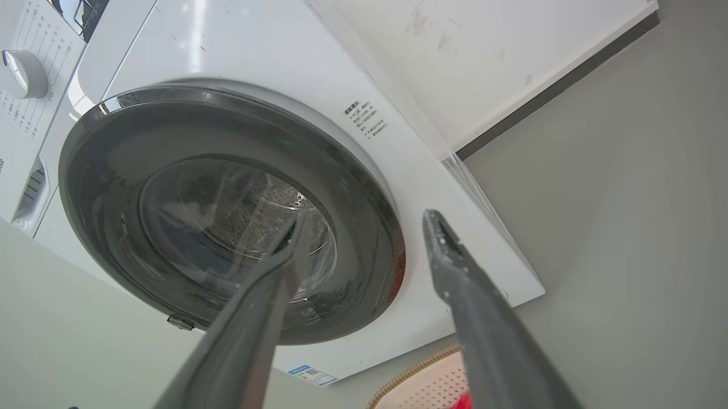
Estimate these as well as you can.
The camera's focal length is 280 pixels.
Point 299,327 — depth, in m? Digits only.
Answer:
0.526
Give the depth of point 122,109 relative to the camera. [m] Digits only.
Answer:
0.295
Of the two, point 617,233 and point 103,18, which one is farther back?
Answer:
point 617,233
Give an estimate of the distance between point 384,260 and point 103,18. [m] Digits only.
Answer:
0.450
Is point 353,153 or point 665,42 the nearer one?
Answer:
point 353,153
Could you estimate how far point 384,260 is from the camera, in m? Digits only.
Answer:
0.391
Tell me how far it is between point 122,109 and point 617,233. [m] Digits only.
Answer:
0.776
